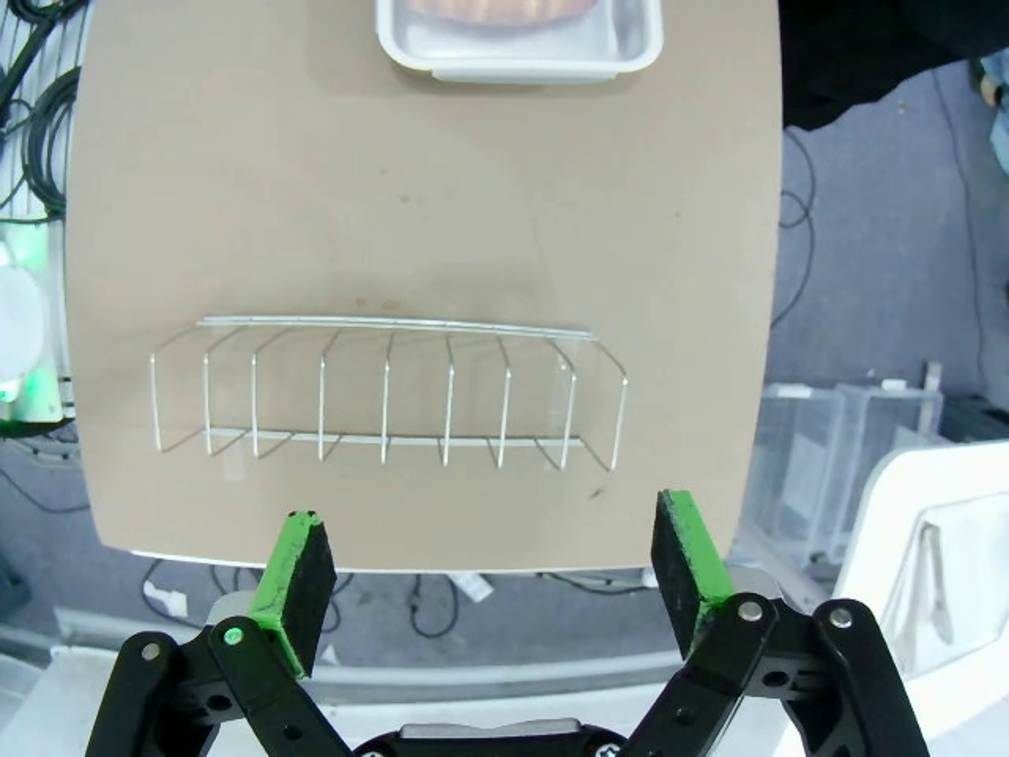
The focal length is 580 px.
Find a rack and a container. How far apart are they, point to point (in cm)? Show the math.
Rack: pixel (260, 331), depth ≈ 40.6 cm
Container: pixel (607, 38), depth ≈ 38.3 cm
Gap across the image ≈ 34.9 cm
Depth gap = 40.6 − 38.3 = 2.3 cm
Straight-line distance = √(gap across the image² + depth gap²) = √(34.9² + 2.3²) = 35.0 cm
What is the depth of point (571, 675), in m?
1.605
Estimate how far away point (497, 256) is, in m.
0.415
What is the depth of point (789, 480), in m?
1.480
